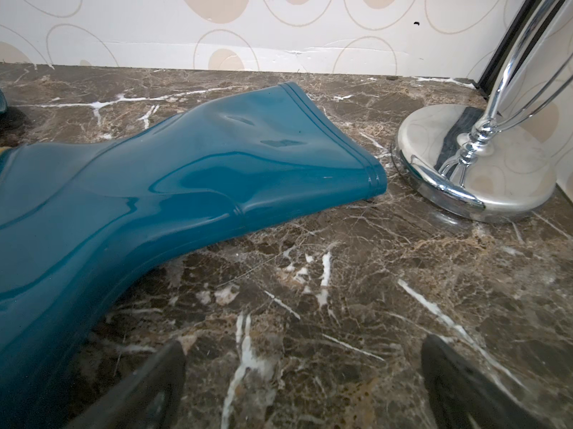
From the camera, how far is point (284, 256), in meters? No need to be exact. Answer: 0.19m
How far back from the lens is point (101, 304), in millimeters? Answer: 123mm
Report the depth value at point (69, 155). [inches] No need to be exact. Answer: 7in
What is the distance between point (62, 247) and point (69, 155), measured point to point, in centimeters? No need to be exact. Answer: 9cm
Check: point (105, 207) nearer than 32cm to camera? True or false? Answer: true
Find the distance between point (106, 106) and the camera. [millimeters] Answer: 305mm
